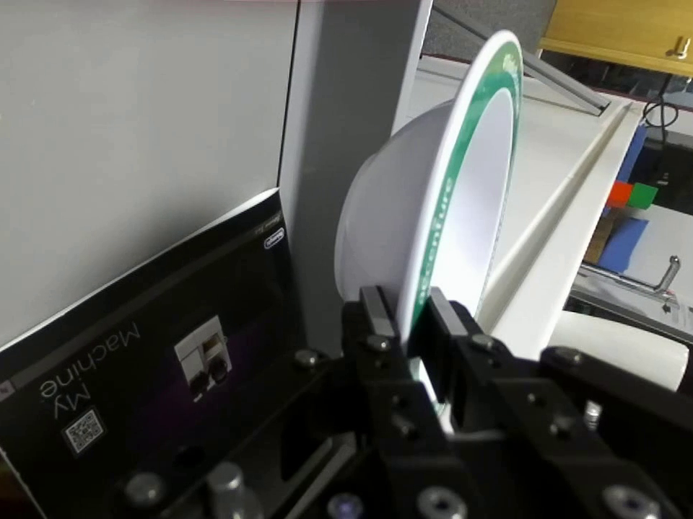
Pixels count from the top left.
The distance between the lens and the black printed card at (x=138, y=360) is 259 mm.
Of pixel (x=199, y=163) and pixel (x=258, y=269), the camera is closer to pixel (x=199, y=163).
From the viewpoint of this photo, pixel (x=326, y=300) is 375 mm away.
